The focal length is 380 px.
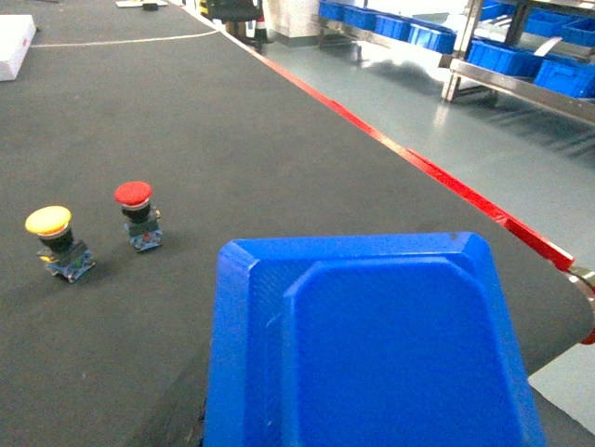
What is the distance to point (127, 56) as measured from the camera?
3.528ft

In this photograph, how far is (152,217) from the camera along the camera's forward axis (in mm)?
433

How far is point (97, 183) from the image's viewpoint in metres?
0.562

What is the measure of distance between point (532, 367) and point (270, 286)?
39.6 cm

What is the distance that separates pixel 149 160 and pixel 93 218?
17.0 centimetres

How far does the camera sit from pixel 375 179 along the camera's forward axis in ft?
2.007

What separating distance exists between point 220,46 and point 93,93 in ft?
1.622

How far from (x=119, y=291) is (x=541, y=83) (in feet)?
9.525

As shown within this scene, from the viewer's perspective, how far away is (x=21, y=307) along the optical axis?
376 mm

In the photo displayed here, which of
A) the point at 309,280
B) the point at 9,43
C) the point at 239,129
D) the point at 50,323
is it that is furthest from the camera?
the point at 9,43

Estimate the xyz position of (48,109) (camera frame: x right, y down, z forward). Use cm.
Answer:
(-53.7, -25.8, 77.5)

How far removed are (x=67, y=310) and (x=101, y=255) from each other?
8.0 cm

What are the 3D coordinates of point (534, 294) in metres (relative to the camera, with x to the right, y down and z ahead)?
(0.258, 0.070, 0.426)

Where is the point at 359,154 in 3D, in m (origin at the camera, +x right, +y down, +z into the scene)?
(0.094, -0.143, 0.681)

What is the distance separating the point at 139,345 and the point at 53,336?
0.274ft

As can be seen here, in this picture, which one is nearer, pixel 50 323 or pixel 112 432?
pixel 112 432

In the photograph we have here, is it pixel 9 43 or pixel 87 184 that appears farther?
pixel 9 43

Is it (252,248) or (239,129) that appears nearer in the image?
(252,248)

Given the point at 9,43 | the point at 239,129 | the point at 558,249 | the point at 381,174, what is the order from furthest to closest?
the point at 9,43 > the point at 239,129 > the point at 381,174 > the point at 558,249

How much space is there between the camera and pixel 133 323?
369 mm

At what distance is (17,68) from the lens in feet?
3.051

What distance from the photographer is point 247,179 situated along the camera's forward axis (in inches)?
23.34

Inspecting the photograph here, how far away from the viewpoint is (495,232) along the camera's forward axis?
513 mm
